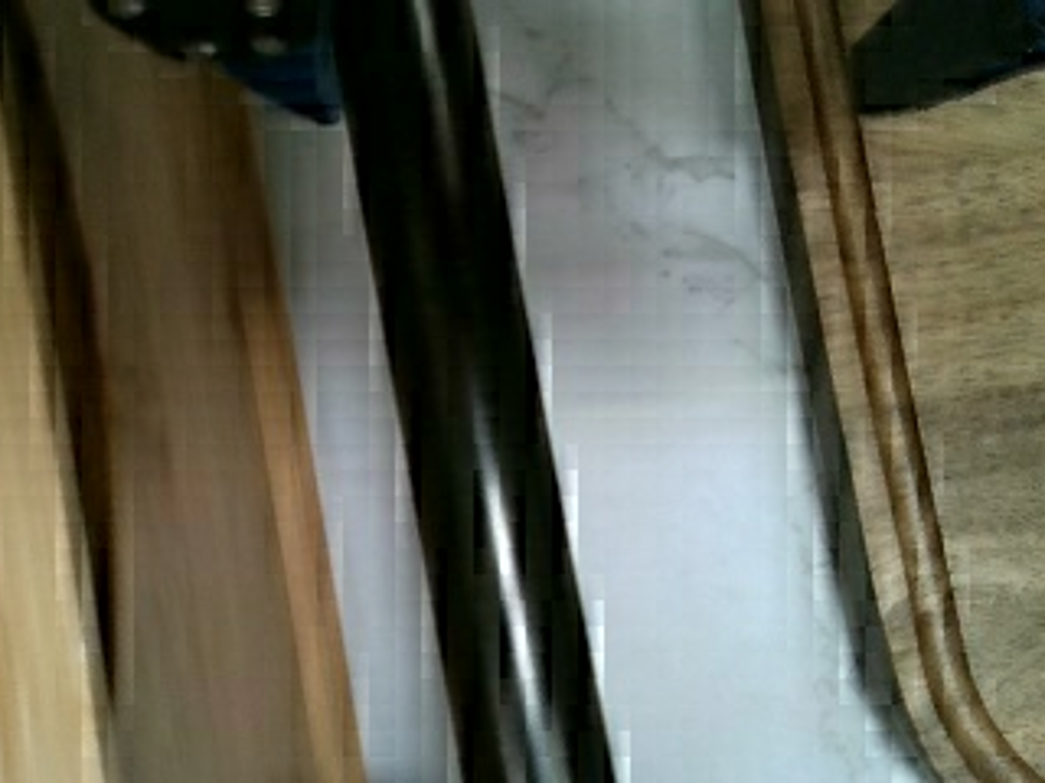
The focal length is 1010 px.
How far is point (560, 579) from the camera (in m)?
0.138
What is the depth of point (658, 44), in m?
0.227
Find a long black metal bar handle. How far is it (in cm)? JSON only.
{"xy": [511, 618], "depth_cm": 13.5}
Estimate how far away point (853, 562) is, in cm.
21.3
